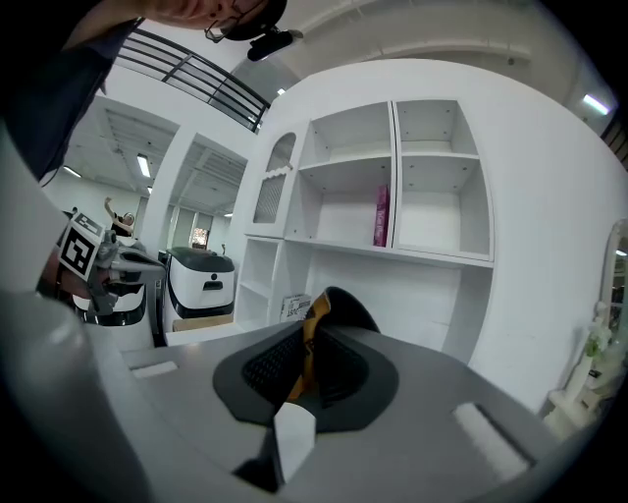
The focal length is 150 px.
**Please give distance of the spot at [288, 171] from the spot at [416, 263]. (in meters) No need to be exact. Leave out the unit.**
0.69

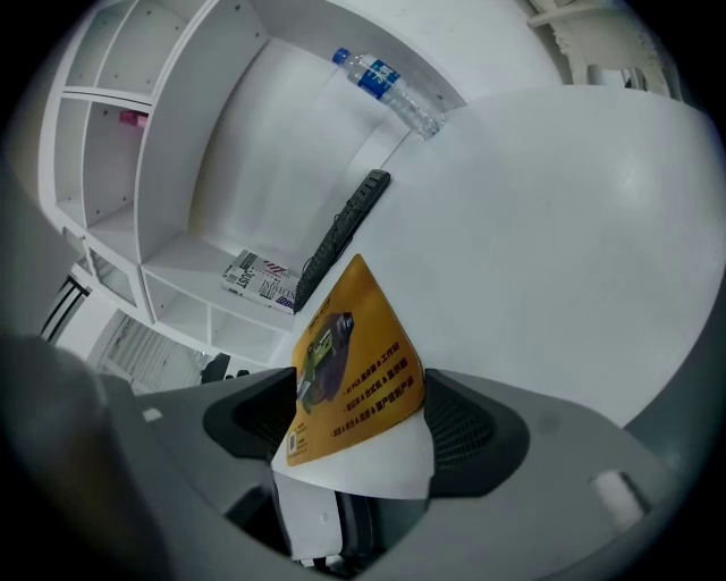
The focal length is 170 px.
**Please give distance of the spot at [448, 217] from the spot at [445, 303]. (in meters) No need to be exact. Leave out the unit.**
0.09

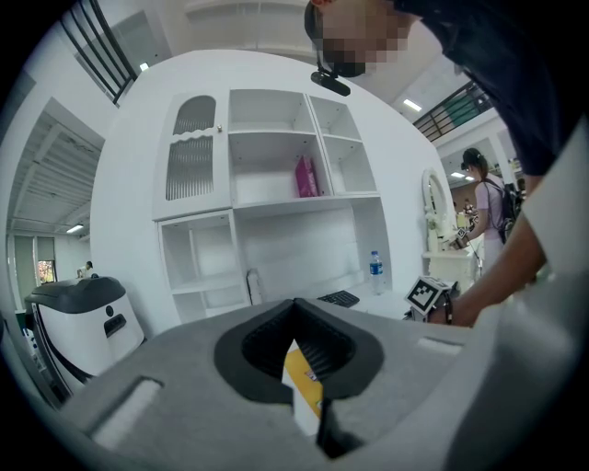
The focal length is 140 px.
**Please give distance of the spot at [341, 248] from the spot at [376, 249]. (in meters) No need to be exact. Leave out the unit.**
0.22

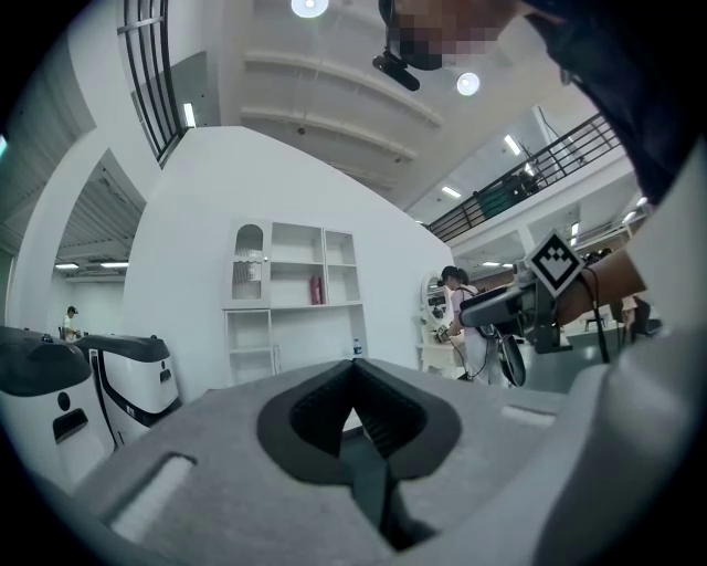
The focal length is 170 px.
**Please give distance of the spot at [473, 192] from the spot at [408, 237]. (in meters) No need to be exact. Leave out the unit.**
4.16

